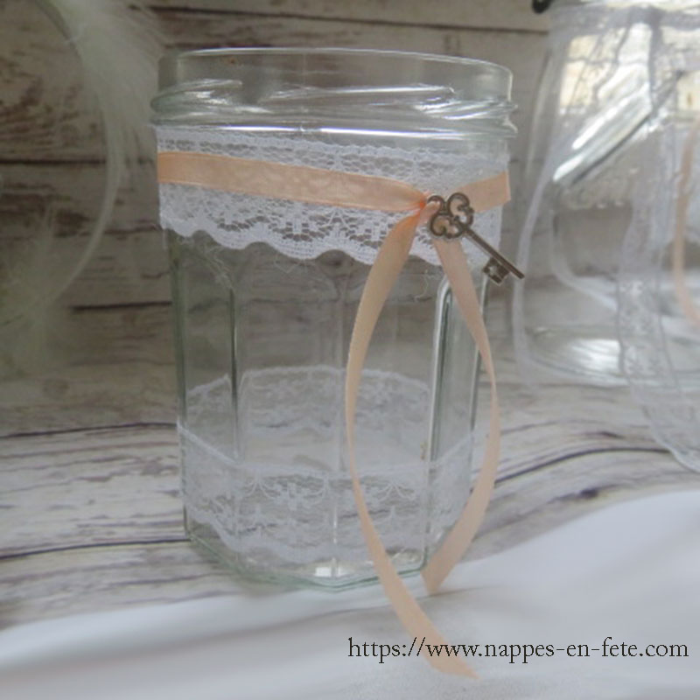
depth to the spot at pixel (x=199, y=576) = 296 millimetres
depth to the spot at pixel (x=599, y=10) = 394 millimetres
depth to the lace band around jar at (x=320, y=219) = 267 millimetres
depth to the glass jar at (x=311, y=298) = 304 millimetres
